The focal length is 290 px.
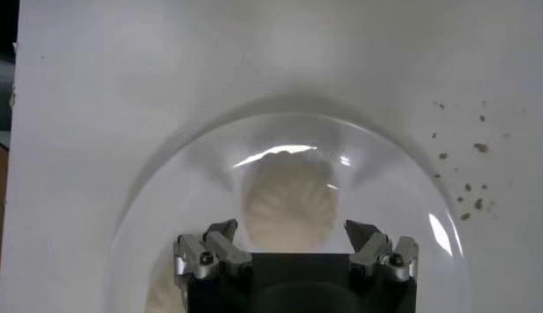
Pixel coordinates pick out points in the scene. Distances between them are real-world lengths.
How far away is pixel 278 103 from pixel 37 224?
0.773 ft

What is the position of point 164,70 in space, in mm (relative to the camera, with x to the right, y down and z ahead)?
(-96, -77, 259)

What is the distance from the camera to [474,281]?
0.27 meters

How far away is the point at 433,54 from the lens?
27.0cm

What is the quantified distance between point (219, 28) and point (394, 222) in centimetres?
23.8

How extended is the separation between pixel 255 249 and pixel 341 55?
7.62 inches

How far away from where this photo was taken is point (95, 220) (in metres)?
0.25

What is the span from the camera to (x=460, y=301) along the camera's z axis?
0.26 metres

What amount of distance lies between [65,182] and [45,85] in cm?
8.7

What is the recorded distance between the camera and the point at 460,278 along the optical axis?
0.26 metres

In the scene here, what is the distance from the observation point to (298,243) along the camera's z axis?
25.7cm

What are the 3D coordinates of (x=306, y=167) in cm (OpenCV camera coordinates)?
(3.1, 1.0, 25.6)

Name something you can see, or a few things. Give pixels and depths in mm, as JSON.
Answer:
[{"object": "pleated cream-white bun", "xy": [290, 202], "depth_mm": 257}]

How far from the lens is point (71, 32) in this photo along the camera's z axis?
0.843 ft

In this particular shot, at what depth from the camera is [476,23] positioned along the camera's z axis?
0.27m
